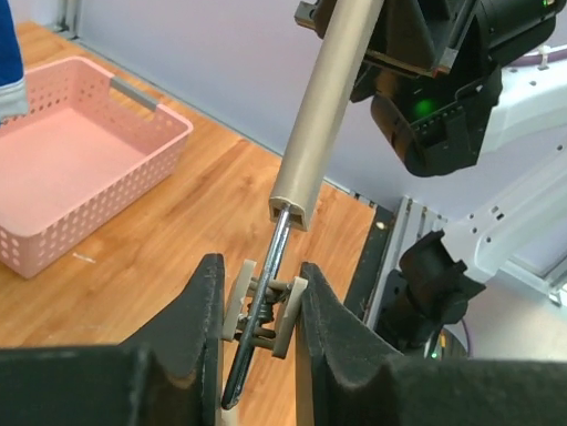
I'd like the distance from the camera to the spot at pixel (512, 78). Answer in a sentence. The camera's distance to the spot at pixel (512, 78) comes out to 36.2 cm.
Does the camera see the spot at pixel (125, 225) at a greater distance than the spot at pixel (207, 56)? no
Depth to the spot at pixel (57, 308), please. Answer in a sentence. From the viewpoint of this photo, the spot at pixel (57, 308) is 47.7 cm away.
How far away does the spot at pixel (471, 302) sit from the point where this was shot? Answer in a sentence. The camera's distance to the spot at pixel (471, 302) comes out to 73.7 cm.
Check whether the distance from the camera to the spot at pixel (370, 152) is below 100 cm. yes
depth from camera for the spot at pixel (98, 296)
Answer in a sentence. The z-distance from the camera to the spot at pixel (98, 296) is 50.4 cm.
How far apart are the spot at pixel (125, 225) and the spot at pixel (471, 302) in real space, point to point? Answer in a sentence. The 3D distance between the spot at pixel (125, 225) and the spot at pixel (471, 302) comes to 51.9 cm.
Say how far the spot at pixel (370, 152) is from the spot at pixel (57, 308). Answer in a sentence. The spot at pixel (57, 308) lies at a distance from the spot at pixel (370, 152) of about 58.6 cm.
